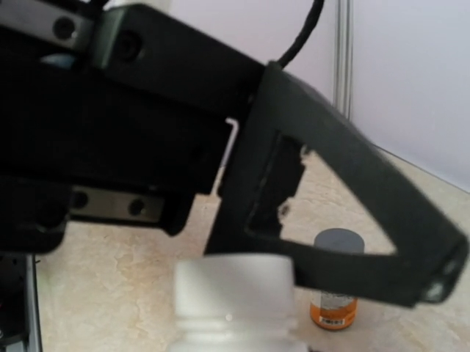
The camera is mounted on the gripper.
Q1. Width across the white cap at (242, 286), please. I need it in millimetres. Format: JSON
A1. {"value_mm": 13}

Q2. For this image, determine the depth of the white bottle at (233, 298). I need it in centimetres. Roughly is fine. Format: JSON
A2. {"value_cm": 7}

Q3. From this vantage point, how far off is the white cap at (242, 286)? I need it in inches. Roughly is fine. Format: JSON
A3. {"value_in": 3}

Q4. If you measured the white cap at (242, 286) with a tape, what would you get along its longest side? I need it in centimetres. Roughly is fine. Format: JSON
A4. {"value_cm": 3}

